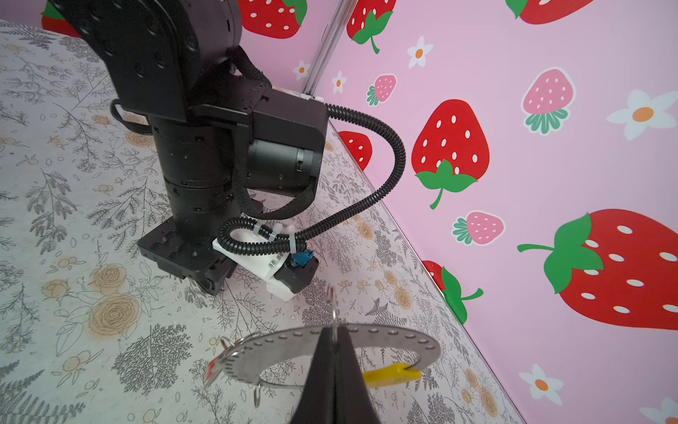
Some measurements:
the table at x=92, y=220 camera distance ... 28 centimeters.
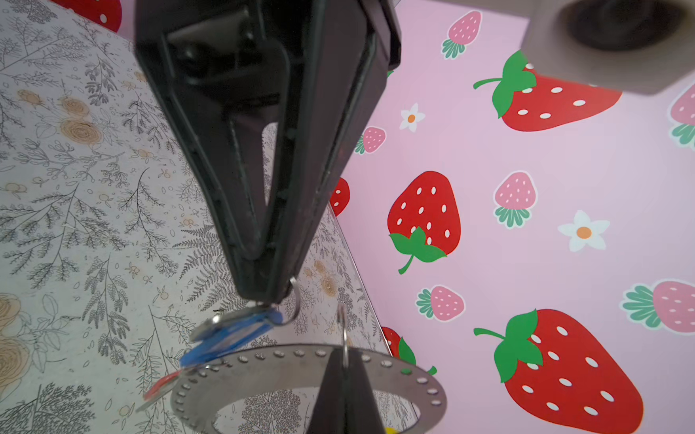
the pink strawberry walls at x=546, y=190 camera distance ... 47 centimeters.
